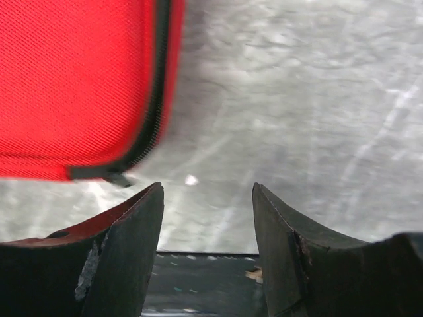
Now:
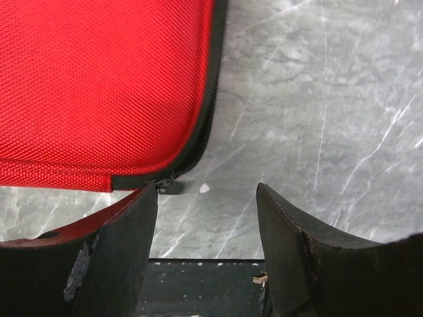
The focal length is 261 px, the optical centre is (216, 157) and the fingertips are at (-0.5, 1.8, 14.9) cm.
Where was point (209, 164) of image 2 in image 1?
[194, 155]
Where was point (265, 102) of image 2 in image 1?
[249, 90]
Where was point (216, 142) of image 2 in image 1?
[200, 133]
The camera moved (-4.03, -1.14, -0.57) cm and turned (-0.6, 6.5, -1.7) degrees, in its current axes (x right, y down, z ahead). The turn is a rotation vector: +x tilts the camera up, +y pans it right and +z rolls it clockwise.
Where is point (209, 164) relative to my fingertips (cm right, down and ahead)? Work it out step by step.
In image 1: (194, 155)
Lens distortion: small
Without the rotation = (194, 155) rotated by (0.6, -6.5, 1.7) degrees = (164, 151)
Shift in x = 164 - 209 = -45 px
Pixels from centre = 164 - 216 = -52 px
Depth = (focal length * move right - pixels from centre * move ahead) / shift = (261 * (-4.03) - (-52) * (-0.57)) / (-45) = (-1051.83 - 29.64) / (-45) = -1081.47 / (-45) = 24.0 cm
Right of the camera = (x - centre x) * depth / focal length = (209 - 216) * 24.0 / 261 = -0.6 cm
Down from the camera = (y - centre y) * depth / focal length = (164 - 157) * 24.0 / 261 = 0.6 cm
From the fingertips = (right, down, depth) - fingertips = (-0.6, 0.6, 24.0) - (-0.5, 1.8, 14.9) = (-0.1, -1.2, 9.1) cm
Between the fingers? no
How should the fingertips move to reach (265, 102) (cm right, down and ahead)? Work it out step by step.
In image 1: (249, 90)
Lens distortion: small
Without the rotation = (249, 90) rotated by (0.6, -6.5, 1.7) degrees = (221, 88)
Shift in x = 221 - 265 = -44 px
Pixels from centre = 221 - 216 = 5 px
Depth = (focal length * move right - pixels from centre * move ahead) / shift = (261 * (-4.03) - 5 * (-0.57)) / (-44) = (-1051.83 - (-2.85)) / (-44) = -1048.98 / (-44) = 23.8 cm
Right of the camera = (x - centre x) * depth / focal length = (265 - 216) * 23.8 / 261 = 4.5 cm
Down from the camera = (y - centre y) * depth / focal length = (102 - 157) * 23.8 / 261 = -5.0 cm
From the fingertips = (right, down, depth) - fingertips = (4.5, -5.0, 23.8) - (-0.5, 1.8, 14.9) = (5.0, -6.8, 8.9) cm
Between the fingers? no
